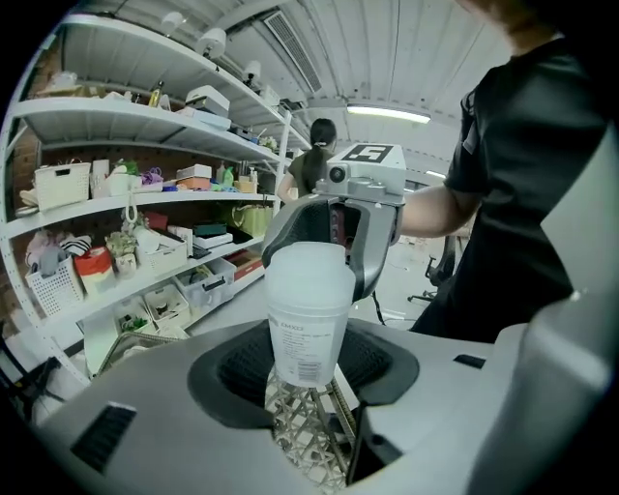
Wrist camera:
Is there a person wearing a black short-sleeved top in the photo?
Yes, a person in a black short-sleeved top is on the right.
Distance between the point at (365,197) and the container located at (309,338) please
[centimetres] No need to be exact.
13 cm
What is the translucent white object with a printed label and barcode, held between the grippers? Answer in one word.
Container
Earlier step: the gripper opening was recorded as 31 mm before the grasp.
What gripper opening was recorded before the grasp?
31 mm
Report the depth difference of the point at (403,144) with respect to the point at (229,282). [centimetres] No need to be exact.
183 cm
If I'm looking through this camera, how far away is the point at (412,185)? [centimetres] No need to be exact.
464 cm
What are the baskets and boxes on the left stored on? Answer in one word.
Shelves
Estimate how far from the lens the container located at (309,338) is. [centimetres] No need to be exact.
7 cm
